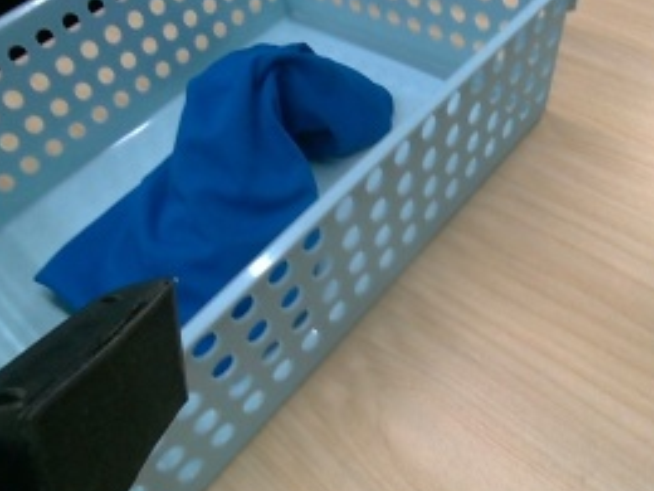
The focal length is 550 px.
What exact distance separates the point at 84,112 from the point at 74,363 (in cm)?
27.6

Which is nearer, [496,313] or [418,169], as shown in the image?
[418,169]

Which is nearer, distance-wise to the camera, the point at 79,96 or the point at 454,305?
the point at 454,305

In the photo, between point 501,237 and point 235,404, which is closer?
point 235,404

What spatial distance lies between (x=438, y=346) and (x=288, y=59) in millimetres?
142

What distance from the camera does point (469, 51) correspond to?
0.291m

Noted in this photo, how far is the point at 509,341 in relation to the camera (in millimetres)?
211

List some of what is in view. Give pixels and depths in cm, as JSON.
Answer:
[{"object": "cloth", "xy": [235, 187], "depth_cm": 23.2}]

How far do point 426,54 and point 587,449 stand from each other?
8.94 inches

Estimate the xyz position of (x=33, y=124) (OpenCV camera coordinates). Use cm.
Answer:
(-14.9, -6.2, 29.7)

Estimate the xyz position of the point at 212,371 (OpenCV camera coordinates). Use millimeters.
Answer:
(-36, 40, 177)

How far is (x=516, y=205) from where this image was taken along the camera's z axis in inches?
9.78

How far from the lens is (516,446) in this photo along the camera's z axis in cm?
18.7

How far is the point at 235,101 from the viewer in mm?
239

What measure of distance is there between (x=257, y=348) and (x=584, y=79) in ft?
0.762

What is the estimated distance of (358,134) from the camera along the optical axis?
0.275 meters

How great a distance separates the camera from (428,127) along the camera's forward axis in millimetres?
187

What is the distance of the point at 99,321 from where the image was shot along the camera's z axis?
0.076 m
